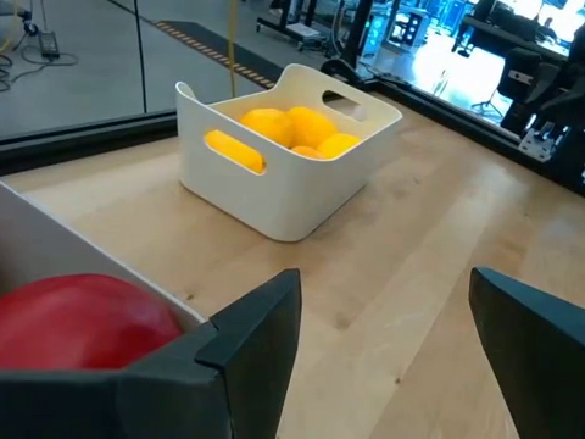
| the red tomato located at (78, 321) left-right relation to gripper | left |
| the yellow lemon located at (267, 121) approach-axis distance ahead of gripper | 28.6 centimetres |
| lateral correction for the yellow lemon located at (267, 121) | left |
